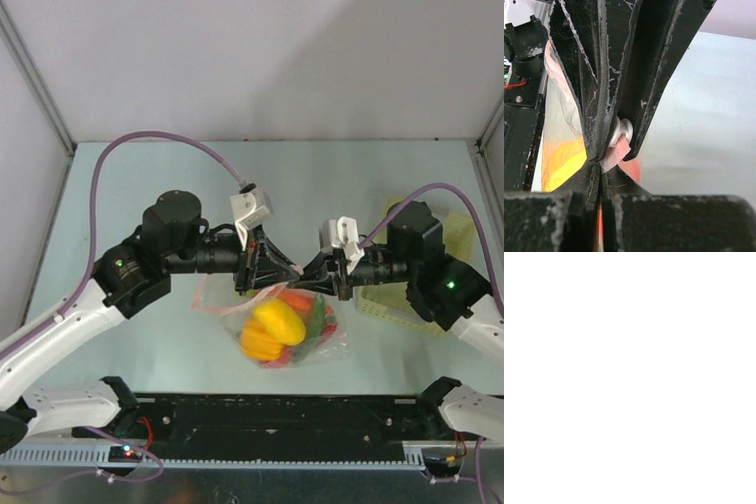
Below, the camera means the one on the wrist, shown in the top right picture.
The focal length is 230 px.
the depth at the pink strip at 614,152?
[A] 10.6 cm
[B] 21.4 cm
A
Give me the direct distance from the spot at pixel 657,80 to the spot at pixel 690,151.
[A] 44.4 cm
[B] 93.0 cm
A
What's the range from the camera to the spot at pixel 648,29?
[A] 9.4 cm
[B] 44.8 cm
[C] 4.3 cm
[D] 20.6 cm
A
